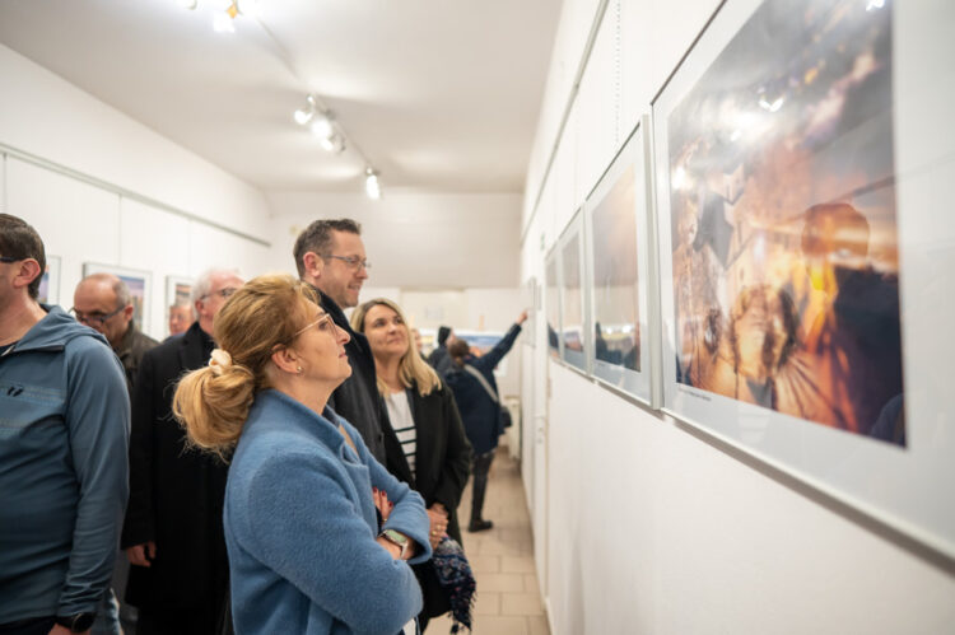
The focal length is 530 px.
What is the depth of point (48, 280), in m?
3.87
